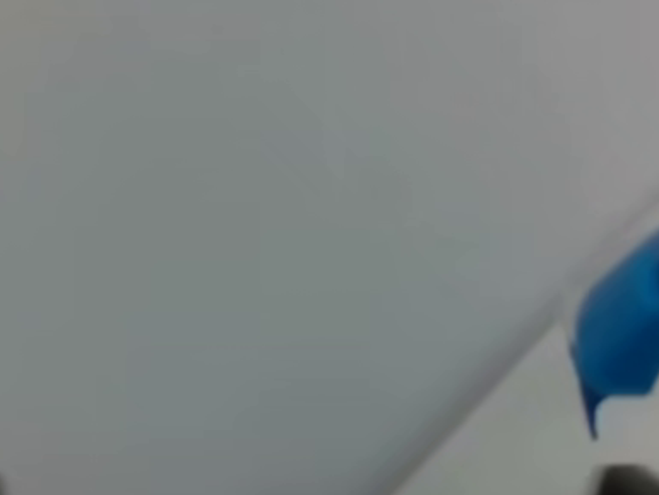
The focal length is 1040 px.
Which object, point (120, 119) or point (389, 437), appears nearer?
point (120, 119)

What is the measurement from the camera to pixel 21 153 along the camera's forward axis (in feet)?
1.031

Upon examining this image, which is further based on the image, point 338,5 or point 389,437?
point 389,437

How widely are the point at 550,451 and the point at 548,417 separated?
1.3 centimetres

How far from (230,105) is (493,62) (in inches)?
3.53

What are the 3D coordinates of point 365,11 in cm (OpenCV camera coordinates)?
(1.1, -7.2, 32.2)

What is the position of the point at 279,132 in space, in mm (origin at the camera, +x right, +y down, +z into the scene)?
(-16, -36, 330)

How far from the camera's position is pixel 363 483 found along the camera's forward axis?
411mm

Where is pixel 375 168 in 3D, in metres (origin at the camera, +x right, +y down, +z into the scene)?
(0.015, -0.026, 0.349)

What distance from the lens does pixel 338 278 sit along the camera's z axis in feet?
1.200

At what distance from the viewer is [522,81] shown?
355 millimetres

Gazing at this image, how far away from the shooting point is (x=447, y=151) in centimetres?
35.5

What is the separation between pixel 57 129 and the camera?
313 millimetres

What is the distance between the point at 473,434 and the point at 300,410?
0.209 feet

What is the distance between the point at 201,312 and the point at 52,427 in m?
0.068

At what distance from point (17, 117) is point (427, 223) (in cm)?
14.3

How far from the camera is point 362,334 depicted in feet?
1.248

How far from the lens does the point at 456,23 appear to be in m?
0.336

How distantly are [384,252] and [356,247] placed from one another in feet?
0.035

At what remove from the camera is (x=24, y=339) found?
345mm
